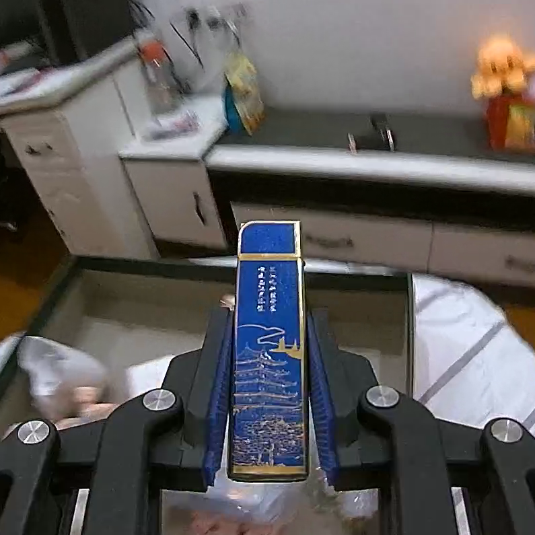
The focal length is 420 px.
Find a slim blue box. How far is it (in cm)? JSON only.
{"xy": [268, 392], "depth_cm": 9.5}
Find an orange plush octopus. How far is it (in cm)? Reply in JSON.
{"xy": [504, 67], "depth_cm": 89.9}
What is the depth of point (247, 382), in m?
0.10
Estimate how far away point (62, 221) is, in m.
1.32
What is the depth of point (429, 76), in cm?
115.3
